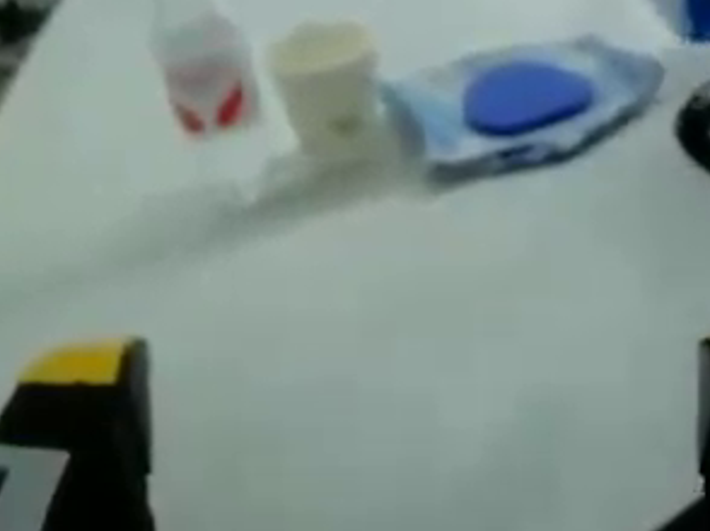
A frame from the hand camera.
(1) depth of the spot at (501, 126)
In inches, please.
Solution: The depth is 13.3 inches.
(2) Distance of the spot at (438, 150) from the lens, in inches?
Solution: It's 12.8 inches away.
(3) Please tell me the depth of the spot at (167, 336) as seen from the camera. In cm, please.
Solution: Maybe 27.8 centimeters.
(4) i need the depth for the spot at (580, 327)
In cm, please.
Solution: That's 24.7 centimeters.
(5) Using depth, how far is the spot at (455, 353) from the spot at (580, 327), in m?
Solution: I get 0.066 meters.
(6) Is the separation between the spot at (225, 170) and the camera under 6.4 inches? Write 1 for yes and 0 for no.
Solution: 0
